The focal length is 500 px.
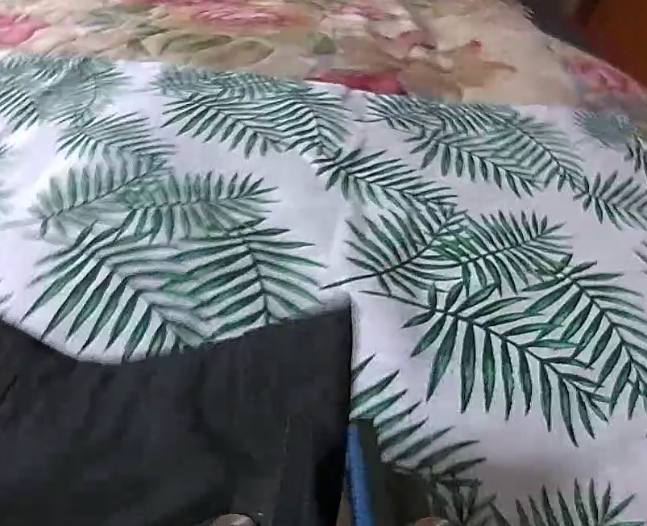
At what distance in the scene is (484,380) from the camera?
23.9cm

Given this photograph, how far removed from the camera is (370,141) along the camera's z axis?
40.5 centimetres

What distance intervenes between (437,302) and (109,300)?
0.181 metres

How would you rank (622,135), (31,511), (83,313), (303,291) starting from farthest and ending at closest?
(622,135) → (303,291) → (83,313) → (31,511)

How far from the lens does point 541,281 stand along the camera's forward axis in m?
0.293

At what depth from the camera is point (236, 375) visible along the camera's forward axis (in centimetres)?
20.8

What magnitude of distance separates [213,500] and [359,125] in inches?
13.36

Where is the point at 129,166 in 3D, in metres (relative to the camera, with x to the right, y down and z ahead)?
(-0.139, -0.071, 0.334)

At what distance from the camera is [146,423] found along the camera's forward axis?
193 mm

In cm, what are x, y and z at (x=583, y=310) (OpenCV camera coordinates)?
(15.9, 2.6, 27.3)

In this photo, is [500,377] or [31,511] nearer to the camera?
[31,511]

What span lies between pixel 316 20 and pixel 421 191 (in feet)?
1.492

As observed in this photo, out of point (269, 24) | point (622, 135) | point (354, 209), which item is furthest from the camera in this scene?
point (269, 24)

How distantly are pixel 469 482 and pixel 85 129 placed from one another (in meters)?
0.375

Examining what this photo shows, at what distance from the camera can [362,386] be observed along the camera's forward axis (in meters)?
0.233

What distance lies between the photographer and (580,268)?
0.986 feet

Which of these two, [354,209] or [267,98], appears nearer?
[354,209]

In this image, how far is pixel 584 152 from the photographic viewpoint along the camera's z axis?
405mm

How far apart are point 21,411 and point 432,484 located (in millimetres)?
188

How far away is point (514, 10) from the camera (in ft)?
3.349

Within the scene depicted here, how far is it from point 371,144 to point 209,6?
0.466m

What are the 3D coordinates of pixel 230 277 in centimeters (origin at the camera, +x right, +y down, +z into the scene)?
(-5.1, 0.8, 27.3)

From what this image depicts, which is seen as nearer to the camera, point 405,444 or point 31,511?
point 31,511
